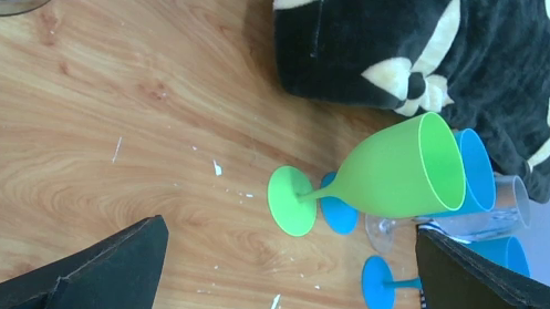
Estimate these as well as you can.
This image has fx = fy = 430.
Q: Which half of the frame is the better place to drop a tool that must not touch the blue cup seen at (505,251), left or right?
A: left
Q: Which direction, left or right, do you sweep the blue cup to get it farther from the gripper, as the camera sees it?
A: right
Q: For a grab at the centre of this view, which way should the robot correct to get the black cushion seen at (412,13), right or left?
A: right
